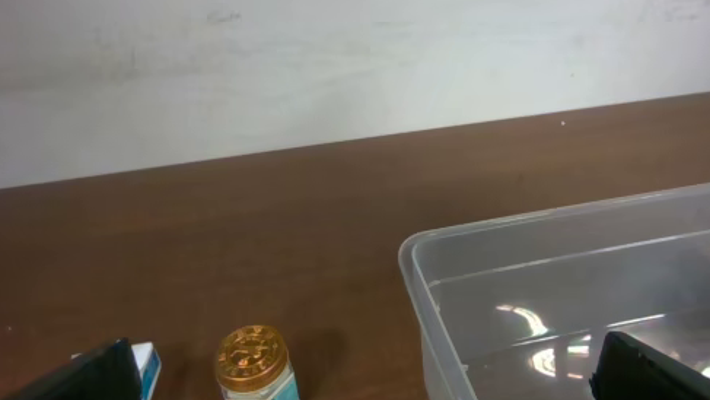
The range from the camera to the spot at x=515, y=286 is 281 mm.
Between the spot at x=311, y=78 and the spot at x=515, y=256, the more distant from the lens is the spot at x=311, y=78.
Looking at the spot at x=567, y=276 and the spot at x=5, y=129, what sits nearer the lens is the spot at x=567, y=276.
Relative to the camera, the spot at x=180, y=86 sits at a depth of 568 mm.
From the lens, the spot at x=461, y=27 is about 584 mm away.
The distance separating the spot at x=461, y=27 and the spot at x=515, y=286 is roughly 406 mm.
